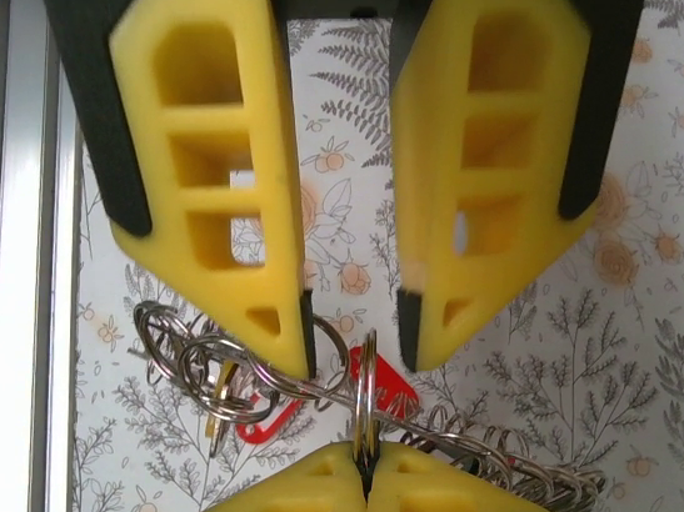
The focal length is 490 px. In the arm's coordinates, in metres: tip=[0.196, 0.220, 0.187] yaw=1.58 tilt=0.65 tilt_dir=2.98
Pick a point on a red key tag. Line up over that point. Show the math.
Red key tag: pixel (395, 390)
Where the gripper would land: (320, 412)
Gap right in the image ≈ 0.041 m
Gap up in the image ≈ 0.011 m
Image right, in the arm's axes = (cos(yaw), sin(yaw)) = (cos(1.58), sin(1.58)) = (-0.009, 1.000)
Image up, in the arm's axes = (-sin(yaw), cos(yaw)) = (-1.000, -0.009)
Move = gap right · image right + gap up · image up = 0.041 · (-0.009, 1.000) + 0.011 · (-1.000, -0.009) = (-0.011, 0.041) m
Goal = tip + move = (0.196, 0.220) + (-0.011, 0.041) = (0.185, 0.261) m
Distance to move = √((-0.011)² + 0.041²) = 0.042 m
Lined up before the move (within 0.02 m)? 0.042 ≥ 0.02, so no
